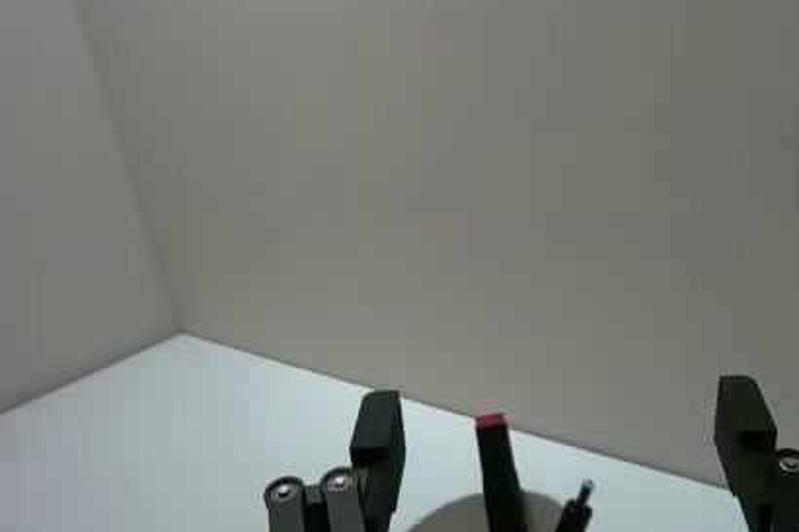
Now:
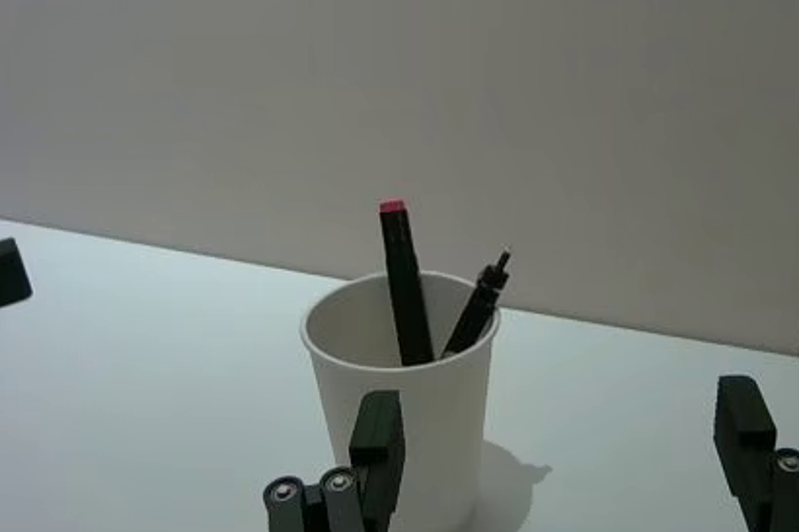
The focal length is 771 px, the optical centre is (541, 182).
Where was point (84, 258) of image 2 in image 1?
[328, 405]
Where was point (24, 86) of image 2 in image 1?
[282, 251]
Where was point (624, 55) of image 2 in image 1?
[786, 202]
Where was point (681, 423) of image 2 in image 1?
out of view
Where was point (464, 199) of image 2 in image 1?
[642, 359]
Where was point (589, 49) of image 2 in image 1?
[745, 197]
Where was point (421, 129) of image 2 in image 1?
[591, 286]
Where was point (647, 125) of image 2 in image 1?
out of view
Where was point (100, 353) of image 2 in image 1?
hidden
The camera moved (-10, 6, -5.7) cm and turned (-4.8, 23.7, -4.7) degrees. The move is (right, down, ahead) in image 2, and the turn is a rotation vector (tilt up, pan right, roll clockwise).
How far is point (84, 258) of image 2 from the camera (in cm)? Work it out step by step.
In image 1: (328, 405)
Lens distortion: small
Corrected for the turn = (328, 405) rotated by (4.8, -23.7, 4.7) degrees = (-97, 344)
Shift in x = -97 − 84 = -181 px
Pixels from centre = -97 − 541 = -638 px
Depth = (focal length × move right − pixels from centre × move ahead) / shift = (771 × (-10) − (-638) × (-5.7)) / (-181) = (-7710 − 3636.6) / (-181) = -11346.6 / (-181) = 62.7 cm
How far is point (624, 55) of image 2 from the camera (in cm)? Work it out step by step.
In image 1: (786, 202)
Lens distortion: small
Corrected for the turn = (786, 202) rotated by (4.8, -23.7, 4.7) degrees = (460, 143)
Shift in x = 460 − 624 = -164 px
Pixels from centre = 460 − 541 = -81 px
Depth = (focal length × move right − pixels from centre × move ahead) / shift = (771 × (-10) − (-81) × (-5.7)) / (-164) = (-7710 − 461.7) / (-164) = -8171.7 / (-164) = 49.8 cm
